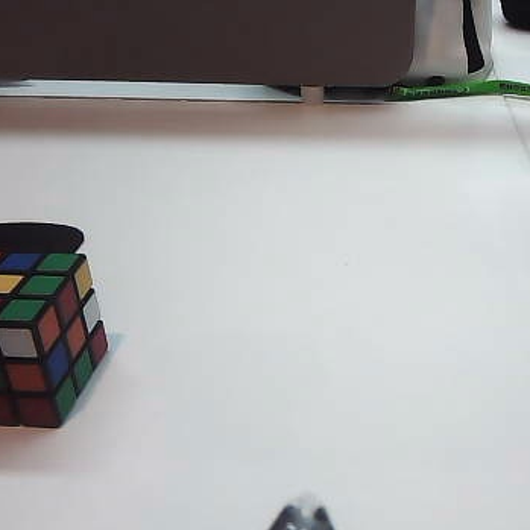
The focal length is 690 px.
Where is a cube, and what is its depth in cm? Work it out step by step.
Position in the image: (6, 336)
Endpoints: (4, 424), (8, 254)
Apparent size = sqrt((8 - 4)^2 + (424 - 254)^2) = 170 px
Real size ≈ 7.7 cm
Depth = focal length * real size / apparent size = 690 * 7.7 / 170 = 31.3 cm
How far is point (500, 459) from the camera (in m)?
0.30
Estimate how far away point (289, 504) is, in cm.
27.5
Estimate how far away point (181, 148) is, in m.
0.59
